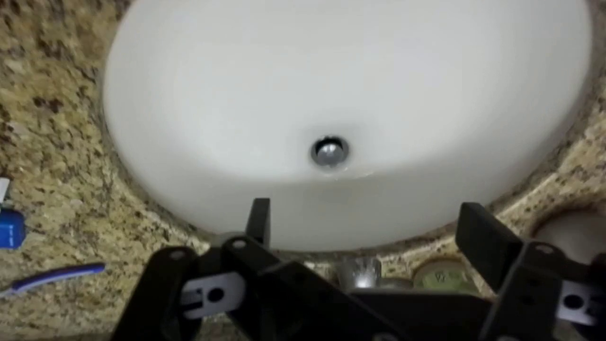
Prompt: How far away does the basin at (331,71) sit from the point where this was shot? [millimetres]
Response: 297

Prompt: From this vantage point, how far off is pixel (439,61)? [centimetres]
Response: 29.5

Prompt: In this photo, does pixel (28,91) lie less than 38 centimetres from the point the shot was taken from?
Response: Yes.

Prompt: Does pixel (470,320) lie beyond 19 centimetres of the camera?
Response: No.

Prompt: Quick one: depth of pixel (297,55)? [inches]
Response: 11.3

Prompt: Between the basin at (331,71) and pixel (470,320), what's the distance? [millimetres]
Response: 244

